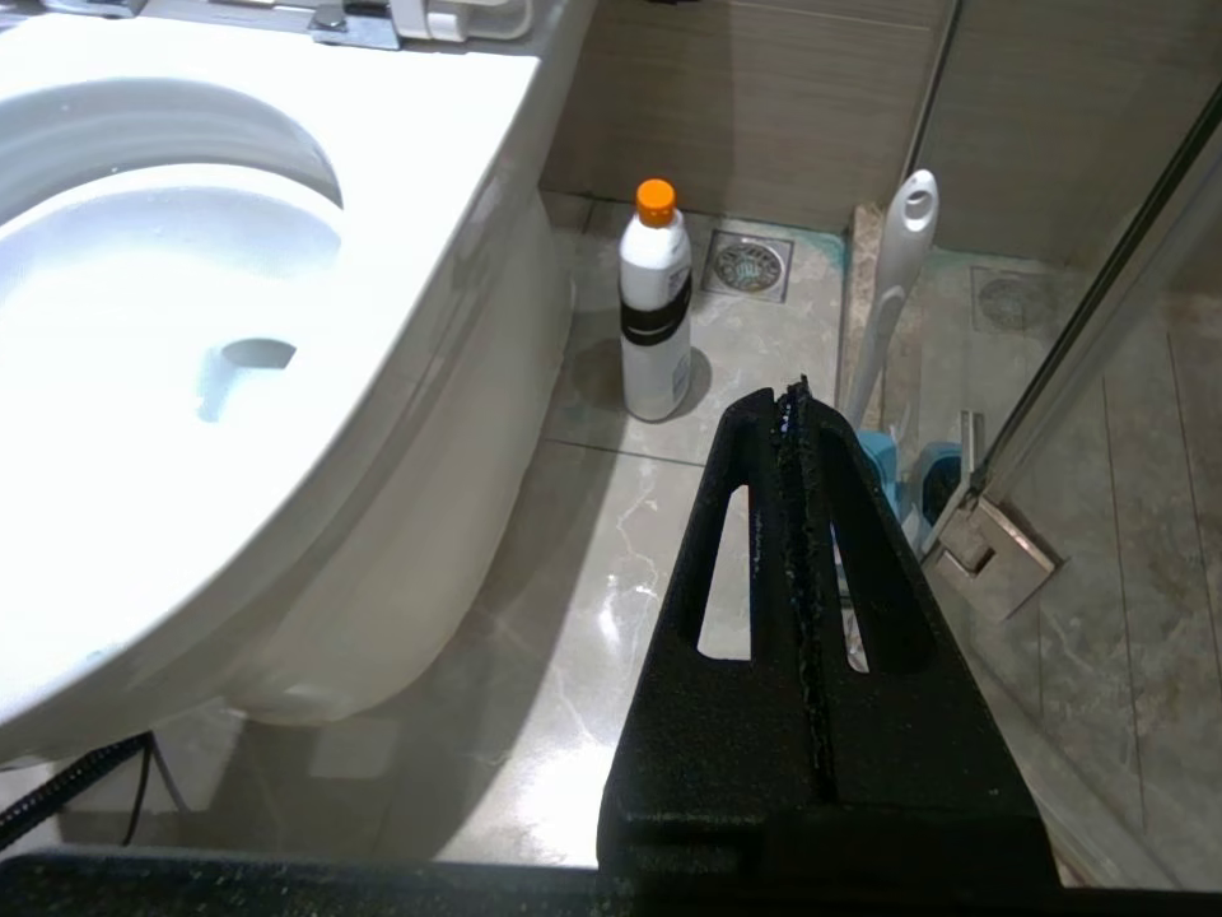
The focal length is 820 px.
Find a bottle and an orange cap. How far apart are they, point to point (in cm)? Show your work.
Bottle: at (654, 246), depth: about 65.2 cm
Orange cap: at (654, 195), depth: about 63.7 cm
Offset in the image plane: about 3.6 cm
Depth offset = 65.2 - 63.7 = 1.5 cm
Distance = sqrt(offset in the image plane^2 + depth offset^2) = sqrt(3.6^2 + 1.5^2) = 3.9 cm
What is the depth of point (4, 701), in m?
0.298
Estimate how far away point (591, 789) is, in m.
0.651
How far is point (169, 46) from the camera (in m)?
0.508
